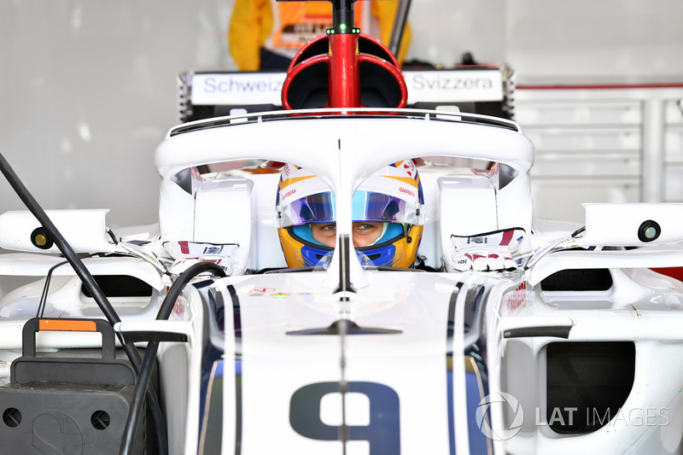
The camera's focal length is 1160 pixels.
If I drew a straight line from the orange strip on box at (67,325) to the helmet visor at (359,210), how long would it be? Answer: approx. 0.57 m
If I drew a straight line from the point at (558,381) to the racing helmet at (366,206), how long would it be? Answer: approx. 0.45 m
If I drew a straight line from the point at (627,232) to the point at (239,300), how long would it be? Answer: approx. 0.63 m
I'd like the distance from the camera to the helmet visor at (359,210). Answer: approx. 2.07 m
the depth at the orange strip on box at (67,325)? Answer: approx. 1.76 m
